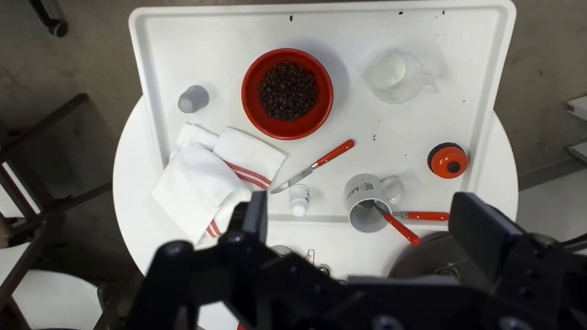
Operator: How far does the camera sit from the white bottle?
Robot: 73.1 centimetres
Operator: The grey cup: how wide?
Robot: 4.5 centimetres
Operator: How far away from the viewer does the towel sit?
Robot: 66.7 centimetres
